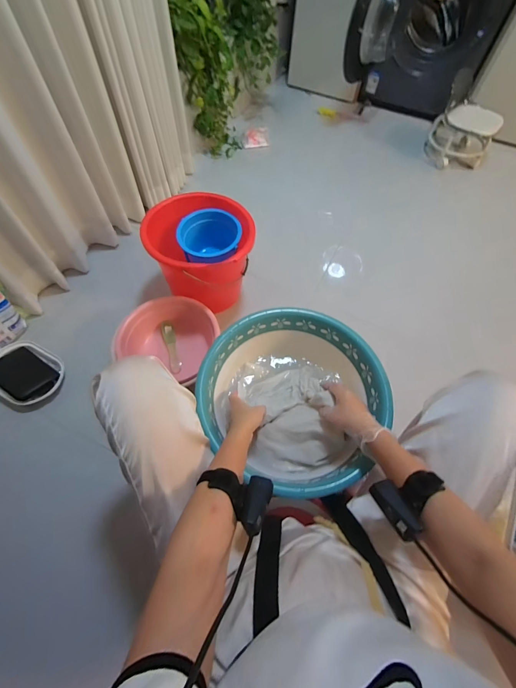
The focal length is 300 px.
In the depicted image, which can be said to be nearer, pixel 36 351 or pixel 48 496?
pixel 36 351

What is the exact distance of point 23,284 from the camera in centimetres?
102.2

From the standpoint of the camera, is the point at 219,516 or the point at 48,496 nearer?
the point at 219,516

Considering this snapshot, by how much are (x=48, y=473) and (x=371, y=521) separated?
1183mm

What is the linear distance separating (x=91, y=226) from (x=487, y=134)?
79.05 inches

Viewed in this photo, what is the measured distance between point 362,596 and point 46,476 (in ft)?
3.959

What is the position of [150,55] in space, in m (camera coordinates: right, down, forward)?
(-0.374, -1.002, 1.042)

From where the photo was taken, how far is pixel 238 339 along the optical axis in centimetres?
66.1

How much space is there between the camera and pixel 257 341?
2.544 ft

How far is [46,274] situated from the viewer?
3.543ft

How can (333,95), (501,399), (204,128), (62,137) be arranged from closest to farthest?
(501,399) → (62,137) → (204,128) → (333,95)

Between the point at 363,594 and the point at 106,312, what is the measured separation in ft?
4.402

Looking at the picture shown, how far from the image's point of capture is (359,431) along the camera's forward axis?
499mm

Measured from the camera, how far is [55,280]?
1098 mm

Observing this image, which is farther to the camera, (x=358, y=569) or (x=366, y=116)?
(x=366, y=116)

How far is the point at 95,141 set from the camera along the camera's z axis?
1.004m

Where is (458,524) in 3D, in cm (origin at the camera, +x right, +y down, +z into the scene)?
(24.2, 21.7, 36.1)

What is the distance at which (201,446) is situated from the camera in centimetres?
48.4

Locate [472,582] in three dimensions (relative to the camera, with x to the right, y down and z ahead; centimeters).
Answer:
(23.5, 26.1, 32.8)

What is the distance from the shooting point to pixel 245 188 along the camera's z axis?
5.997 ft

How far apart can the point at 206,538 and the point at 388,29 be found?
2145 mm

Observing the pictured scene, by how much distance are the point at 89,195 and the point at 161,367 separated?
3.051 ft

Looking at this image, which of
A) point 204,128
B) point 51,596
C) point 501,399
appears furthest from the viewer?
point 204,128
